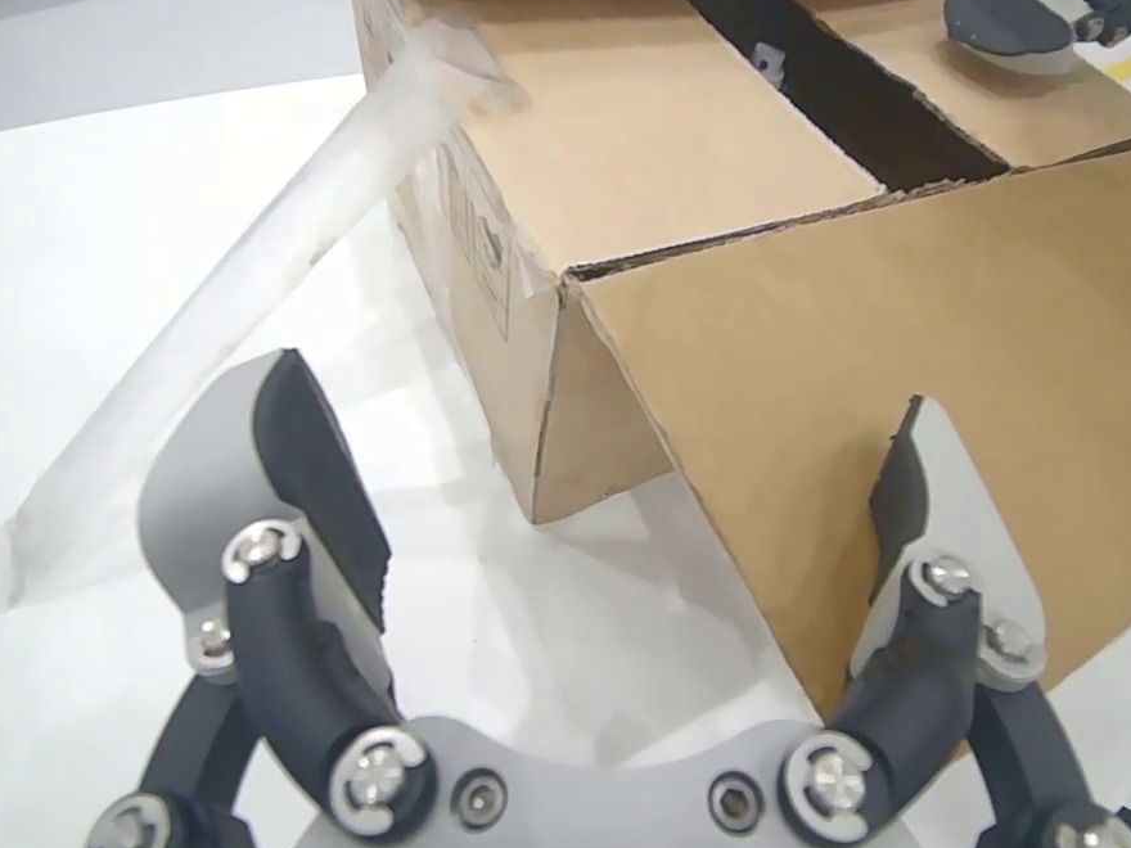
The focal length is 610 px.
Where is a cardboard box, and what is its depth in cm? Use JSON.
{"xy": [707, 269], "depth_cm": 15.5}
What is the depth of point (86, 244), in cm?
33.8
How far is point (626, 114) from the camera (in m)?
0.193
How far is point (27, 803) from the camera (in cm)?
19.7
